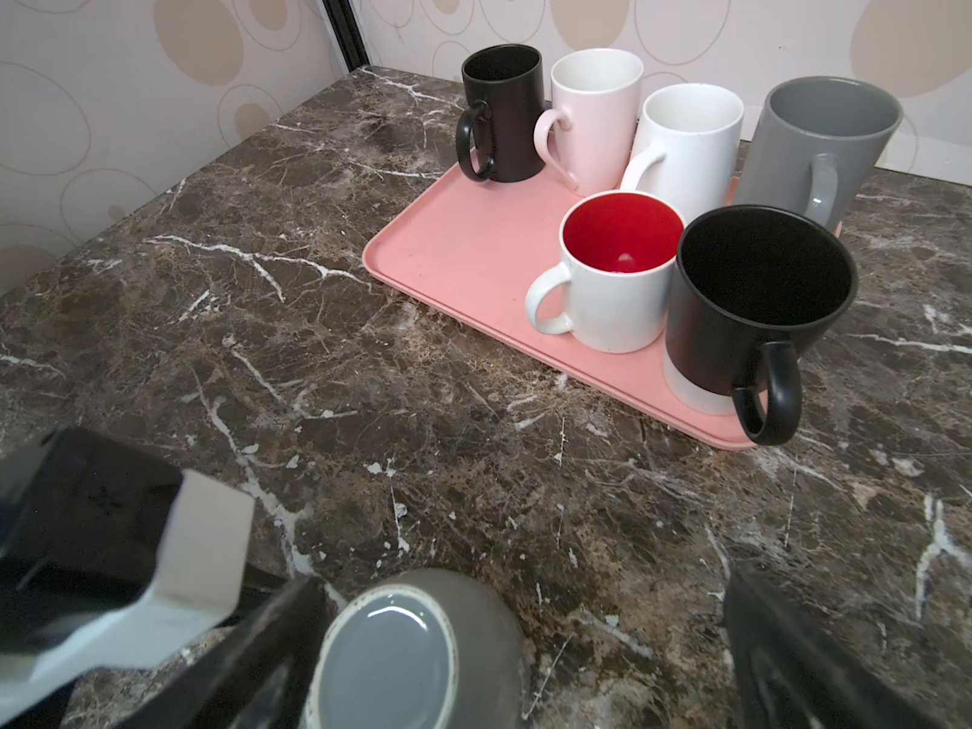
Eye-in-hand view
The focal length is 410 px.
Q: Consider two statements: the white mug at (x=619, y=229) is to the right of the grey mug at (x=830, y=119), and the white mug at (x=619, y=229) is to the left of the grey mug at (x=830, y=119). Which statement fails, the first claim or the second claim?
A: the first claim
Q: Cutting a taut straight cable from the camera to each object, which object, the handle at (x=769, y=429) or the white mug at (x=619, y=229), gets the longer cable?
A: the white mug
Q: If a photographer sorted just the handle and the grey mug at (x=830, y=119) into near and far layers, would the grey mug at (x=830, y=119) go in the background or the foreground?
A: the background
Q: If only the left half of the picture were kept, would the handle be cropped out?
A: yes
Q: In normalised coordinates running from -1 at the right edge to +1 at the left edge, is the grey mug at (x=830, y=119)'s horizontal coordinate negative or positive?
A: negative
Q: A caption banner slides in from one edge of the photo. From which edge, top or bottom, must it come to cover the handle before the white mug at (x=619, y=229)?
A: bottom
